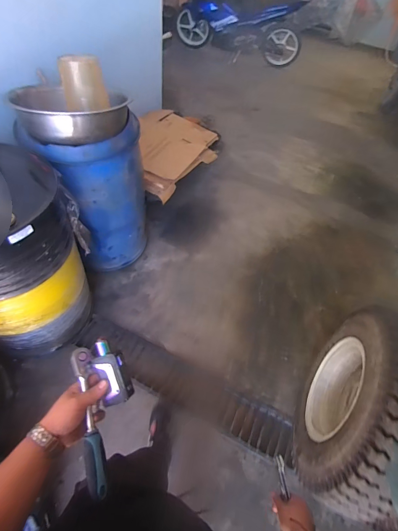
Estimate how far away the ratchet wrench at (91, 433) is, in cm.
49.3
